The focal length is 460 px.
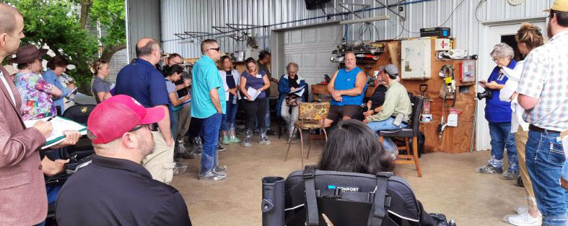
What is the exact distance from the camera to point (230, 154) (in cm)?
703

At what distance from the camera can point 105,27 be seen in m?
18.8

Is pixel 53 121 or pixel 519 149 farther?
pixel 519 149

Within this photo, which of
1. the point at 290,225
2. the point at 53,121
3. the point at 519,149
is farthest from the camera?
the point at 519,149

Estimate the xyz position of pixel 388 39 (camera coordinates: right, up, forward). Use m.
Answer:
(1.85, 1.30, 8.16)

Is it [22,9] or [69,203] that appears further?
[22,9]

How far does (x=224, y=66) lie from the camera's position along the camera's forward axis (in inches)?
323

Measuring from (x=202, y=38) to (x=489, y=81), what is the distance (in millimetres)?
10700

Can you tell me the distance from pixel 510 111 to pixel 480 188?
93cm

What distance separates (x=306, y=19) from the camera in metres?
10.3

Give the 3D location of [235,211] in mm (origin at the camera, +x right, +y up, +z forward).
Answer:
(-452, -918, 4305)

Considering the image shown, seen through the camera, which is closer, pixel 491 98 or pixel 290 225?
pixel 290 225

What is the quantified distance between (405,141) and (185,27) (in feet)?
35.1

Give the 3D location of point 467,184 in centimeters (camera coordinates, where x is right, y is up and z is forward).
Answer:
(204, -79, 512)

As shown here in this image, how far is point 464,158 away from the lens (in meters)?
6.50

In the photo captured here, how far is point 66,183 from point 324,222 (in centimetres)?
98

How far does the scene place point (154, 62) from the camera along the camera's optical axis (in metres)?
4.09

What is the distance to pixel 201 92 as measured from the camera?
17.1ft

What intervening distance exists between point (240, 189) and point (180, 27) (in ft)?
37.6

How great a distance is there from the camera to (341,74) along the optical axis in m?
6.70

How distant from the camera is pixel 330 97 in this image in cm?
783

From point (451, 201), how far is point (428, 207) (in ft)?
1.05

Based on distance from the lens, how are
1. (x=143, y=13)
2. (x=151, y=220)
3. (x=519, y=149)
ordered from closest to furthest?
(x=151, y=220) < (x=519, y=149) < (x=143, y=13)
